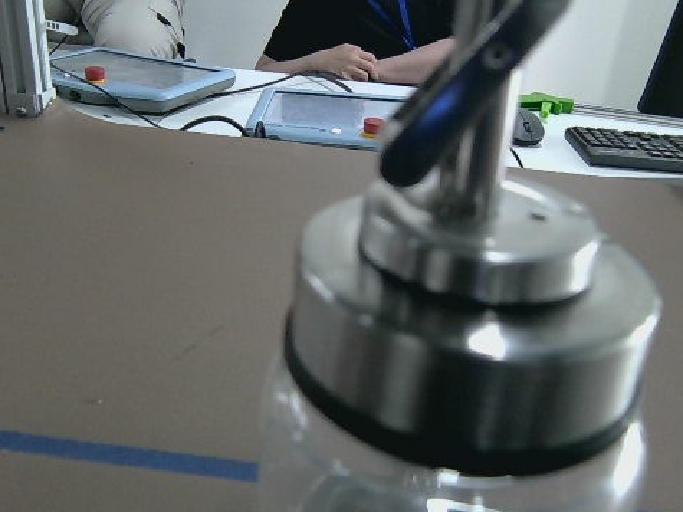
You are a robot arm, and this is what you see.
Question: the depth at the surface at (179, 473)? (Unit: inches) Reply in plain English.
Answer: The depth is 10.6 in.

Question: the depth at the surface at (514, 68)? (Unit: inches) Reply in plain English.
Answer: The depth is 3.1 in.

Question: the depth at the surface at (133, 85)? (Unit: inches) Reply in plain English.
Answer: The depth is 39.5 in.

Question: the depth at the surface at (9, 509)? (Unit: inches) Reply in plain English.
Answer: The depth is 9.8 in.

